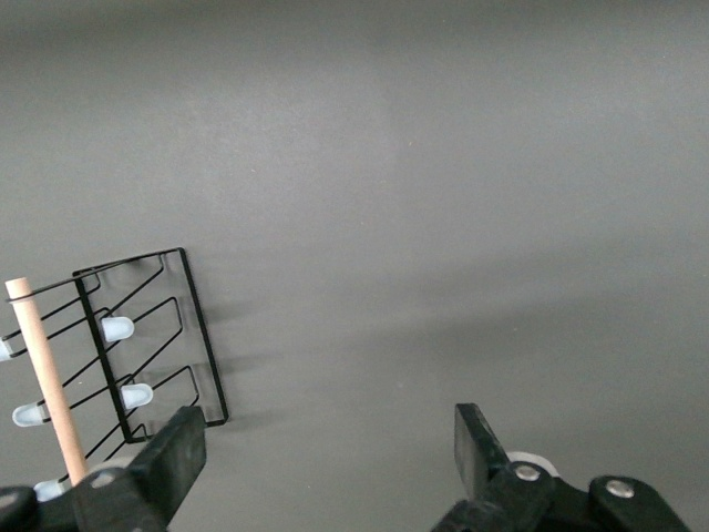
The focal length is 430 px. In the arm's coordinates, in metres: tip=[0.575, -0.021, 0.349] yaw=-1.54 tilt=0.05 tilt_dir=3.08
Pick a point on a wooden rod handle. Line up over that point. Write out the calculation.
Wooden rod handle: pixel (18, 287)
Spot straight below the gripper: (350, 282)
Gap right in the image ≈ -0.241 m
Gap up in the image ≈ 0.033 m
Image right, in the arm's axes = (cos(yaw), sin(yaw)) = (cos(-1.54), sin(-1.54)) = (0.031, -1.000)
Image up, in the arm's axes = (-sin(yaw), cos(yaw)) = (1.000, 0.031)
Move = gap right × image right + gap up × image up = -0.241 × (0.031, -1.000) + 0.033 × (1.000, 0.031) = (0.026, 0.242) m
New position = tip + move = (0.575, -0.021) + (0.026, 0.242) = (0.601, 0.221) m
Distance to move = √(0.026² + 0.242²) = 0.243 m
Lined up already (within 0.02 m)? 0.243 ≥ 0.02, so no
